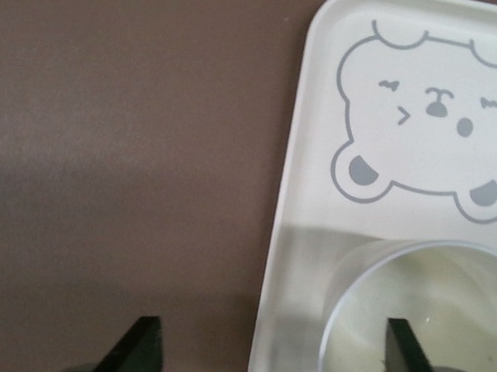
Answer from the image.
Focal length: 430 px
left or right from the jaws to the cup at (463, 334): Right
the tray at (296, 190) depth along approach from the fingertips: 49 mm
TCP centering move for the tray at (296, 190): Right: 9 mm / up: 55 mm
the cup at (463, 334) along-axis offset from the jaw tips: 24 mm
